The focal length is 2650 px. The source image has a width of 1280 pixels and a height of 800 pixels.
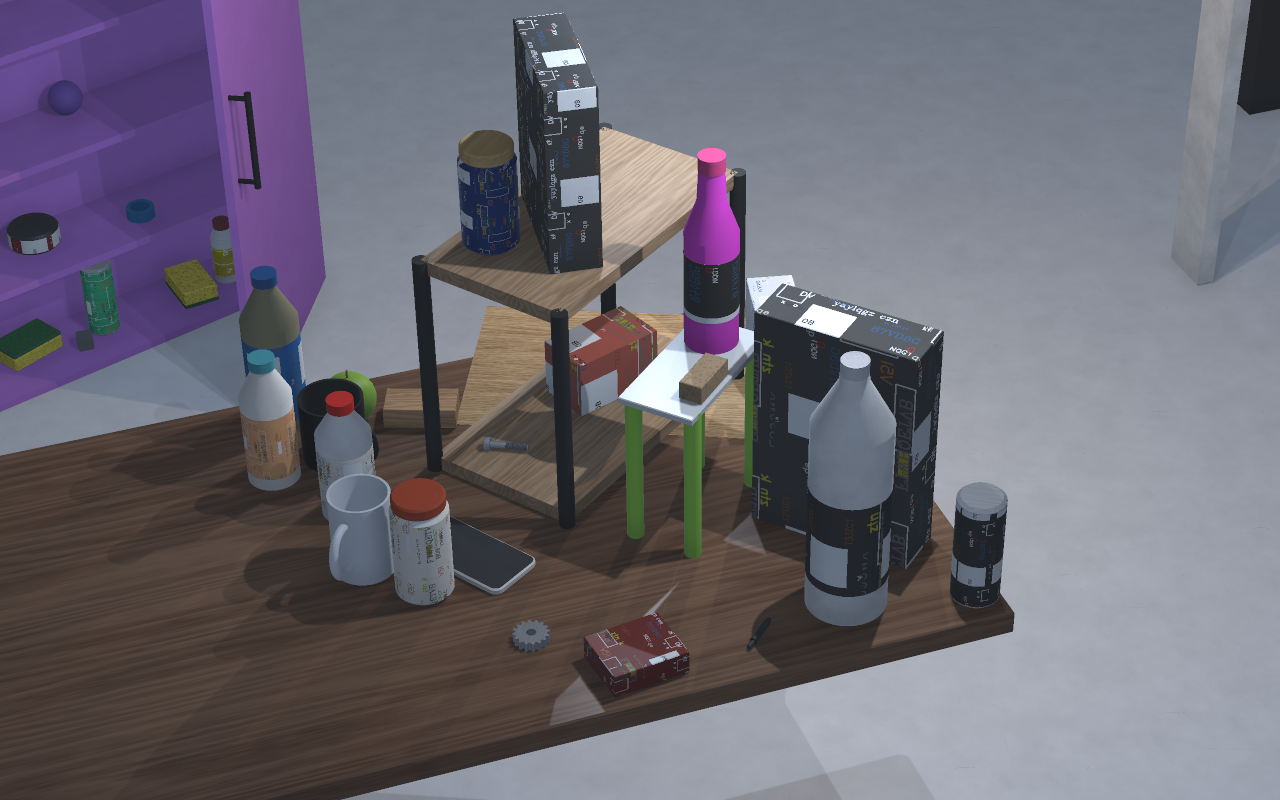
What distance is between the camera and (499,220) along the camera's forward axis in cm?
283.0

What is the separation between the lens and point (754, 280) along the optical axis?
10.479 ft

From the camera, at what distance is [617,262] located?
112.03 inches

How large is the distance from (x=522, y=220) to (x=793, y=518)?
17.41 inches

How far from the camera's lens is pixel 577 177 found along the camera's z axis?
2766 mm

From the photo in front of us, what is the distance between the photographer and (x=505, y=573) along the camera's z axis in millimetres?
2852

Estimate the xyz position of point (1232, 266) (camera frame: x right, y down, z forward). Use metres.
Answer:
(1.048, -0.236, 4.694)

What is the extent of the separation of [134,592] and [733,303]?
713 millimetres

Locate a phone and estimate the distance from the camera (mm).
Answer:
(486,559), 2872 mm

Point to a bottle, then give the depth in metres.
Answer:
(342, 443), 2.875 metres

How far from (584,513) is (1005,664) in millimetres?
1109

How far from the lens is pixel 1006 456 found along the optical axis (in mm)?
4254

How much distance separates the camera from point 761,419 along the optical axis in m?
2.853

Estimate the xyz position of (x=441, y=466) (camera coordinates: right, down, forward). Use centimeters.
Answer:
(-22.5, 7.6, 301.2)

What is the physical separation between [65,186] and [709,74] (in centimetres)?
140.8

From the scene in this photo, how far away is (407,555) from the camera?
2.779 m

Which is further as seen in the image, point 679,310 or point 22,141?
point 679,310

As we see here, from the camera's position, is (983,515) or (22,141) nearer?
(983,515)

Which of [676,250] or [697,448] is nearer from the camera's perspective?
[697,448]
